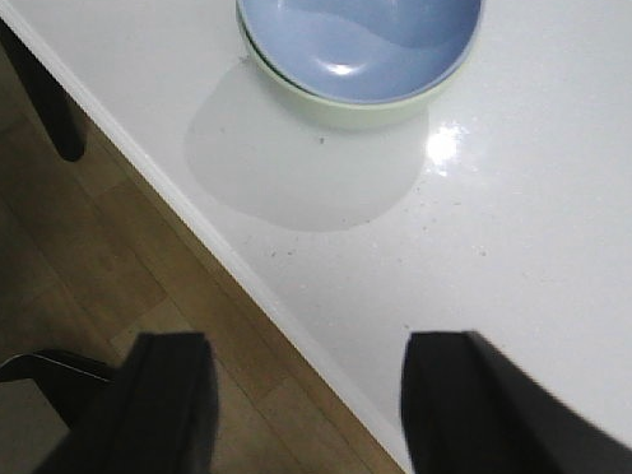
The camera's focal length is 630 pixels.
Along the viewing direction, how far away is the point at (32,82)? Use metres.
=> roughly 0.955 m
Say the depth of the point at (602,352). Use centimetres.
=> roughly 33.8 cm
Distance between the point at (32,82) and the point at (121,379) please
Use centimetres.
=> roughly 99.1 cm
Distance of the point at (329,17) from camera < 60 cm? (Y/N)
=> Y
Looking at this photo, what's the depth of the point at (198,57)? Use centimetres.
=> roughly 39.2 cm
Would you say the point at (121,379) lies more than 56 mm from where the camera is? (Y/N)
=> Y
